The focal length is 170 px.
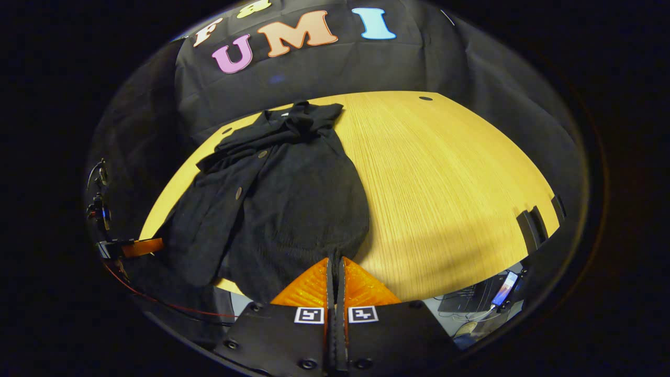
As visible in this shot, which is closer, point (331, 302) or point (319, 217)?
point (331, 302)

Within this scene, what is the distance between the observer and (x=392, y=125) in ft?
1.109

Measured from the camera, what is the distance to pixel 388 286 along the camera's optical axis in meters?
0.144

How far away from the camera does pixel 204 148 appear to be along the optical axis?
54.9 centimetres

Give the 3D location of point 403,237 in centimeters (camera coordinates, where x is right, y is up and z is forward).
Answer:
(7.8, -4.0, 17.3)

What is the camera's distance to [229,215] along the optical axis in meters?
0.233

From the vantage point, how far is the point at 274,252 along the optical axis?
0.183m

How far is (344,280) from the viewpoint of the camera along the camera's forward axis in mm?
109

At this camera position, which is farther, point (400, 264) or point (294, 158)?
point (294, 158)

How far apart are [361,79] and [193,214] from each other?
898 mm

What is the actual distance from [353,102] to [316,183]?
17.47 inches

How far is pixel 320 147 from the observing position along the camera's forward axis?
0.998ft

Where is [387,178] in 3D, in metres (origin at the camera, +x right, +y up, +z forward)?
(0.080, 0.043, 0.233)

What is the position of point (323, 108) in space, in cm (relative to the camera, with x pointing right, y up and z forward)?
(-2.4, 32.2, 43.7)

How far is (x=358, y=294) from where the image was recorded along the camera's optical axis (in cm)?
9.2

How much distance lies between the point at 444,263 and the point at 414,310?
113mm

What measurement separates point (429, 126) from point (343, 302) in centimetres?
42.3

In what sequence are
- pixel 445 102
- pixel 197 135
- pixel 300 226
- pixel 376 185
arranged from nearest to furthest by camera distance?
pixel 300 226 → pixel 376 185 → pixel 445 102 → pixel 197 135

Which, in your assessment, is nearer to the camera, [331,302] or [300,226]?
[331,302]

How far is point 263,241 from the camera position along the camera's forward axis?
0.639 ft

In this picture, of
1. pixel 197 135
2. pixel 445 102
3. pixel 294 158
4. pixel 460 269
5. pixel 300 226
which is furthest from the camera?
pixel 197 135

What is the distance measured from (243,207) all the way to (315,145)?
18.4 centimetres

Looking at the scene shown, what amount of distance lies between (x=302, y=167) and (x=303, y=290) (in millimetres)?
225
